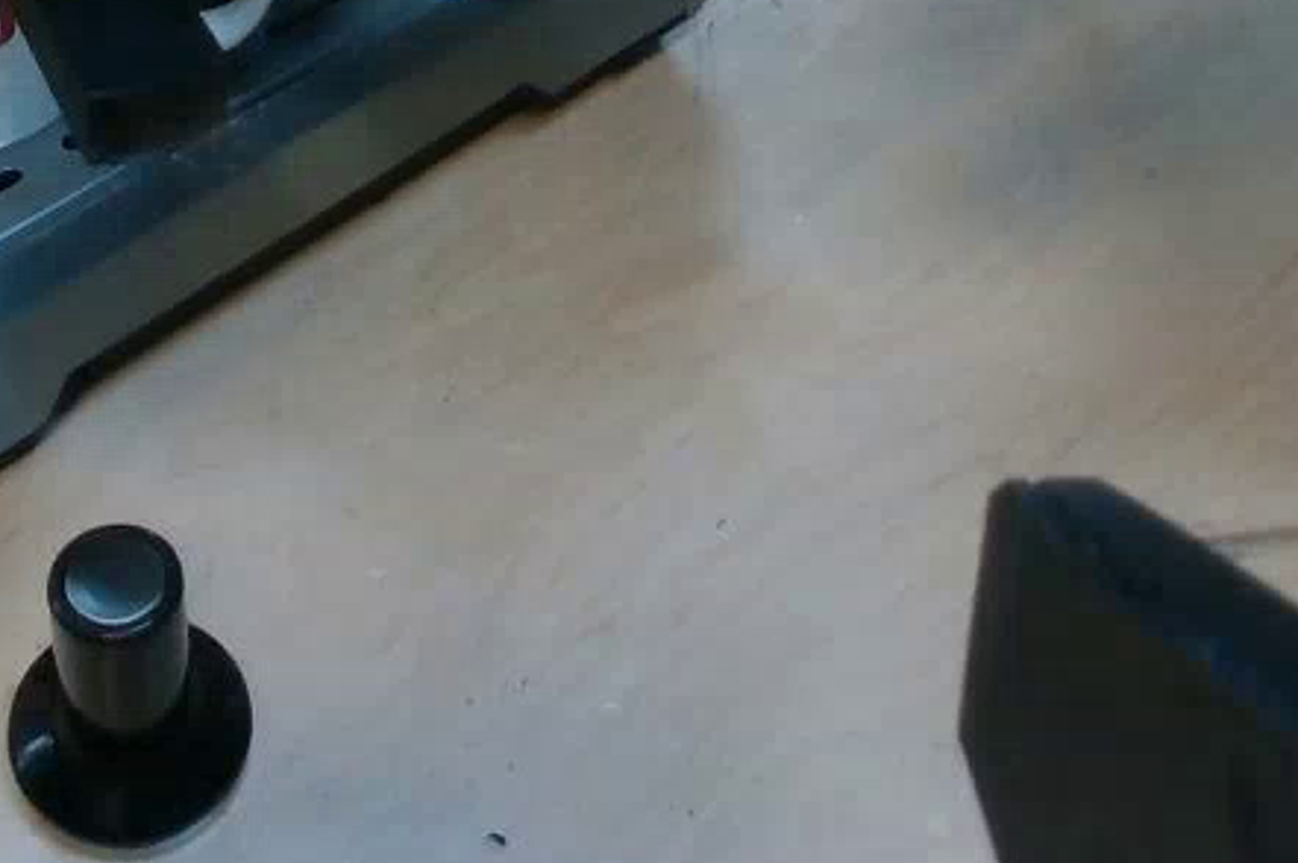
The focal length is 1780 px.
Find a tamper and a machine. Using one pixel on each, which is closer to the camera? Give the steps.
Tamper: pixel (124, 676), depth ~ 32.8 cm
Machine: pixel (392, 74), depth ~ 43.8 cm
Comparison: 32.8 < 43.8
Closer: tamper
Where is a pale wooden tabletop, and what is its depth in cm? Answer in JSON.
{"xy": [835, 253], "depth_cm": 47.3}
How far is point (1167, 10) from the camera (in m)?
0.545
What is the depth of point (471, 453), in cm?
42.5
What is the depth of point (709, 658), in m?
0.393
